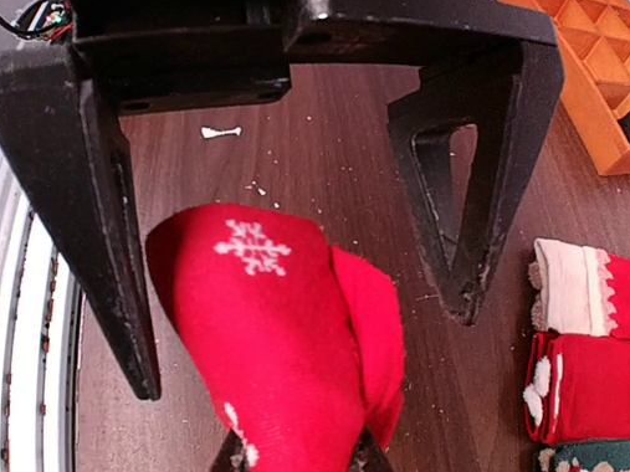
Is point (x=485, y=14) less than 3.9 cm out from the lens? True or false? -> false
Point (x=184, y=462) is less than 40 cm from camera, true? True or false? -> true
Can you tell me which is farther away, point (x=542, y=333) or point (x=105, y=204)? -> point (x=542, y=333)
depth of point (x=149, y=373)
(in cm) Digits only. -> 8.6
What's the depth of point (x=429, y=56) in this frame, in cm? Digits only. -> 9.6
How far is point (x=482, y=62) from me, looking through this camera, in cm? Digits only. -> 9.7
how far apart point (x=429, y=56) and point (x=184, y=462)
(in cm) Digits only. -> 25.3
